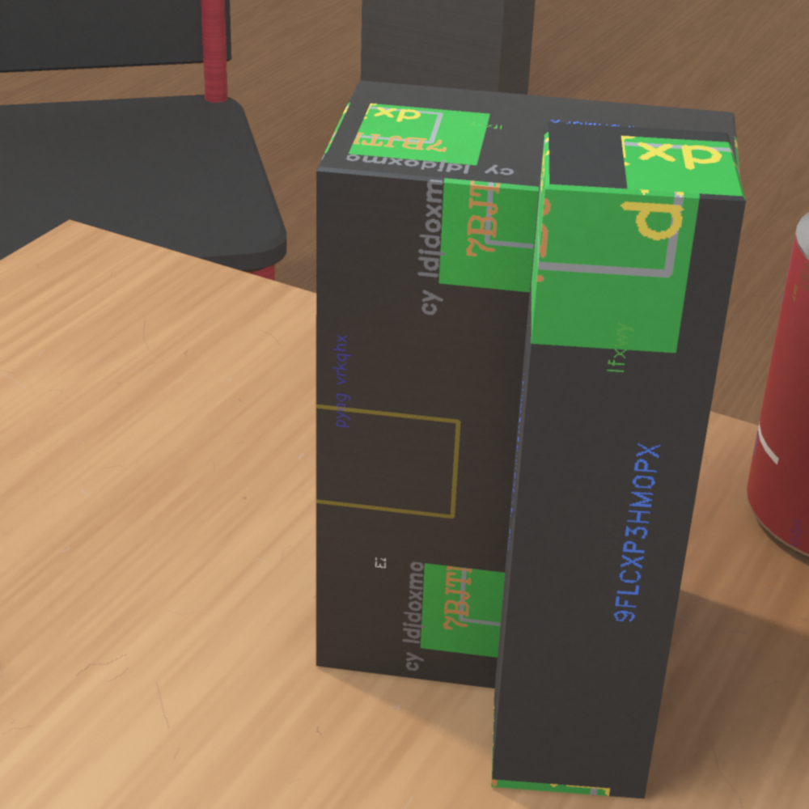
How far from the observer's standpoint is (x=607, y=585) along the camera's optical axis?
384 millimetres

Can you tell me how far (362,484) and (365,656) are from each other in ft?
0.210

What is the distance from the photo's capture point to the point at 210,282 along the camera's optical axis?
66.7cm

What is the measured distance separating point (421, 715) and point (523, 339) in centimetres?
12.5

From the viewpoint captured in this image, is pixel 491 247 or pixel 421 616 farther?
pixel 421 616

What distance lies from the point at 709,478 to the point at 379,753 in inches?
7.20

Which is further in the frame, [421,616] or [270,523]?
[270,523]

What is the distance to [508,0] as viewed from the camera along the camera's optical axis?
8.914 ft

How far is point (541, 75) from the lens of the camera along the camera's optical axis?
3227mm

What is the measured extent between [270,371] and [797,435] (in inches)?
8.40

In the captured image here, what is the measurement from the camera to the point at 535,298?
34.1 centimetres

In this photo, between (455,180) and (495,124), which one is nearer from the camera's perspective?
(455,180)

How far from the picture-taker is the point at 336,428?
41.6 centimetres

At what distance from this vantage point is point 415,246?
38.2cm

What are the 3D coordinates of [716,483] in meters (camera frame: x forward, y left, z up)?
(0.553, -0.113, -0.029)

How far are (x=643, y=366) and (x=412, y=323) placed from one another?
0.071 meters

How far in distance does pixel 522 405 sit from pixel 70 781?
0.547 feet

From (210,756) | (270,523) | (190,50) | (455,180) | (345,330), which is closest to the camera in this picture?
(455,180)

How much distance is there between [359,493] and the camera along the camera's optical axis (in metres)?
0.427

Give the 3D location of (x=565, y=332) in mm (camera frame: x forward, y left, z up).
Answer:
(345, -36, 16)

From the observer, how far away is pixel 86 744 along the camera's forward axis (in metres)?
0.435

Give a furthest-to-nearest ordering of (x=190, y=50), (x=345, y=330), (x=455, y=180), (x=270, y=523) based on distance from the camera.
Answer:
(x=190, y=50), (x=270, y=523), (x=345, y=330), (x=455, y=180)

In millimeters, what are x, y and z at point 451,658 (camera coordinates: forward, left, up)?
(455, -14, -76)
